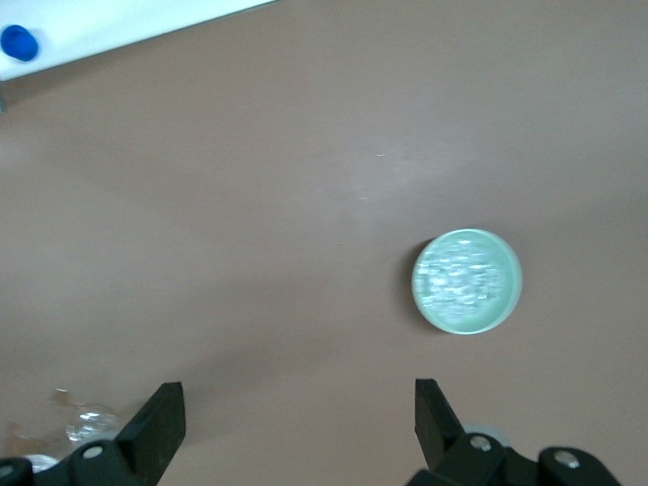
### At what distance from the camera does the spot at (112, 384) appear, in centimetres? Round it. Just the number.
54

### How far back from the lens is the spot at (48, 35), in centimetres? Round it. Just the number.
50

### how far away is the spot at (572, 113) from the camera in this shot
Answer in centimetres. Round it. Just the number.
54

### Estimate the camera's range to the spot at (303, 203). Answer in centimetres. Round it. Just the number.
54

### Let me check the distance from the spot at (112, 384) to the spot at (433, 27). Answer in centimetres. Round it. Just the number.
66

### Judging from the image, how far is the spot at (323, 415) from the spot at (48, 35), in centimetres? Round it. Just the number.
62

